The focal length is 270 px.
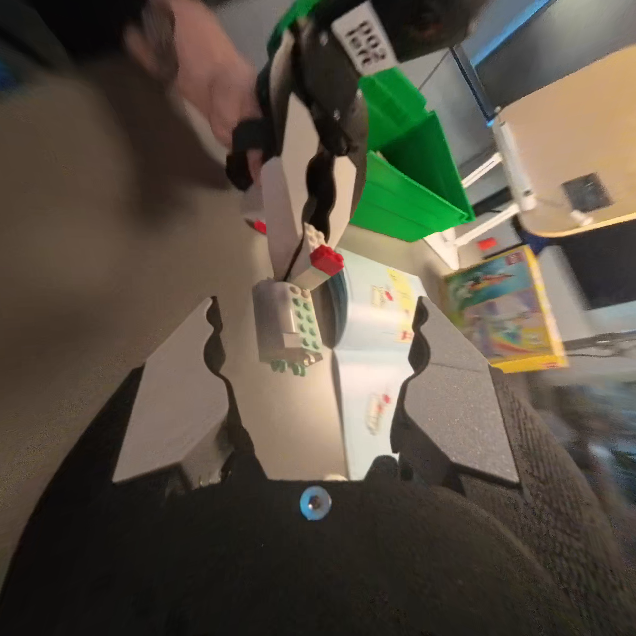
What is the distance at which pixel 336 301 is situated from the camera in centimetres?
28.6

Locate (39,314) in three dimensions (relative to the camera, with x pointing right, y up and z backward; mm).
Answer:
(-148, 2, -142)

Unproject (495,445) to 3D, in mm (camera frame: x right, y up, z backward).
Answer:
(42, -30, -64)

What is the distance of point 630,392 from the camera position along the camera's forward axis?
3850mm

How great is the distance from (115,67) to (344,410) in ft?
1.14

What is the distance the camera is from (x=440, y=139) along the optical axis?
44.7 cm

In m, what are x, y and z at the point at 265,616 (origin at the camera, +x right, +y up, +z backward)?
(-0.007, -0.043, -0.038)

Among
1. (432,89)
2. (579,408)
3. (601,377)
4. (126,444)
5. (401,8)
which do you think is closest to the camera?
(126,444)

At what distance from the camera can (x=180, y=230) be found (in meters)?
0.21

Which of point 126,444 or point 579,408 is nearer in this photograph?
point 126,444

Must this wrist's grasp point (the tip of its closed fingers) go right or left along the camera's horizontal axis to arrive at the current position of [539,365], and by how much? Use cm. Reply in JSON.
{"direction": "right", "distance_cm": 30.7}

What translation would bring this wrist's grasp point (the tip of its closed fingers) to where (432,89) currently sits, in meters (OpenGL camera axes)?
(0.952, 1.891, -2.072)

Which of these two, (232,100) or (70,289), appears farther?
(232,100)

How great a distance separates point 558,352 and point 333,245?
35.7 centimetres

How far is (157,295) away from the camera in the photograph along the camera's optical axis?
0.18 m

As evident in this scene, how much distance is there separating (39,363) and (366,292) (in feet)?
0.84

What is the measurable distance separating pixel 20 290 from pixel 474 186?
2.92 m

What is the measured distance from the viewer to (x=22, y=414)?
0.13m

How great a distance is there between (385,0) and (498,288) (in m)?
0.40

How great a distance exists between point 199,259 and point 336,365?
0.526ft

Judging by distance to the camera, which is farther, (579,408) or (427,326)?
(579,408)

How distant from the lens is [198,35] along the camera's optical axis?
0.18m

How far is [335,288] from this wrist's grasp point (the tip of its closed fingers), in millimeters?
139

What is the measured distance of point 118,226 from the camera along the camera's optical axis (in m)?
0.18

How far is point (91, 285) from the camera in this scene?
0.526 feet

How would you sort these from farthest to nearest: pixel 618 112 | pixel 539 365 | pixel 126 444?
pixel 618 112 > pixel 539 365 > pixel 126 444

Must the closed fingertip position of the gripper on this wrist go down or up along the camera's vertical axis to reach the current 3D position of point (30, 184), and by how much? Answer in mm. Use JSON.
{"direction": "up", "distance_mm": 64}
